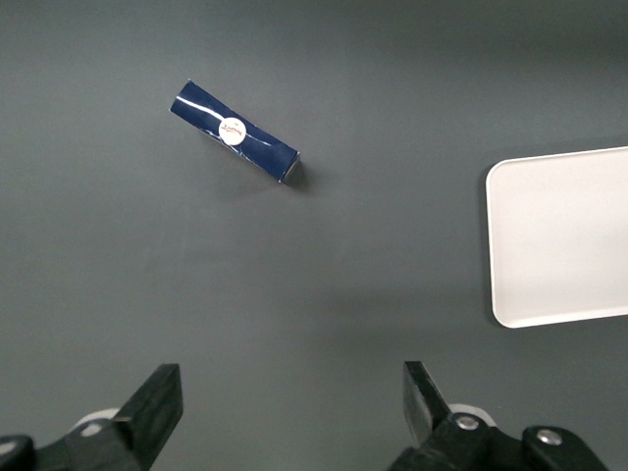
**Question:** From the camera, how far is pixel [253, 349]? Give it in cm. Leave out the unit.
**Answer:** 57.8

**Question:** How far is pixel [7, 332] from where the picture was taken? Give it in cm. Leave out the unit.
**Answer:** 56.3

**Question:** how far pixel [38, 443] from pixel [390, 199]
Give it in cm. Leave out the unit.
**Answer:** 65.4

